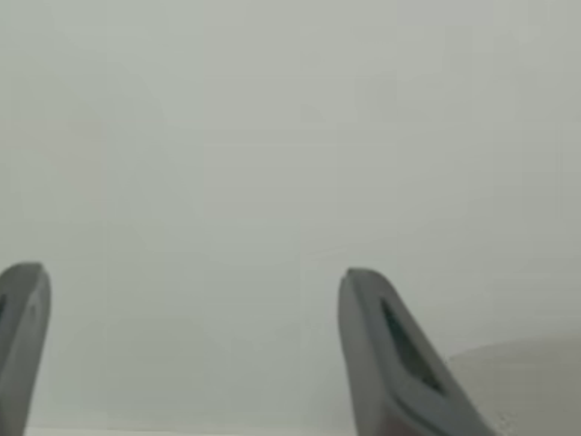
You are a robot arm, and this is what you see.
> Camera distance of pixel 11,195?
657 millimetres
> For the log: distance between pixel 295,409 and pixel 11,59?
437 millimetres
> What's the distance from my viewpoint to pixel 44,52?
611 millimetres
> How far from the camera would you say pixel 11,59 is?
611 millimetres
